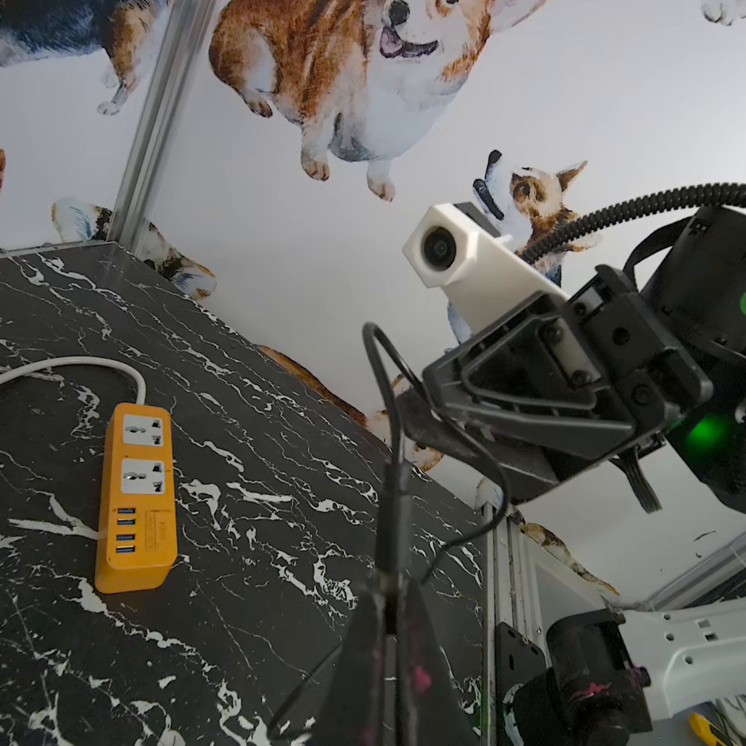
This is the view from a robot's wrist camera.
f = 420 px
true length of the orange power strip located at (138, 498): 15.9 cm
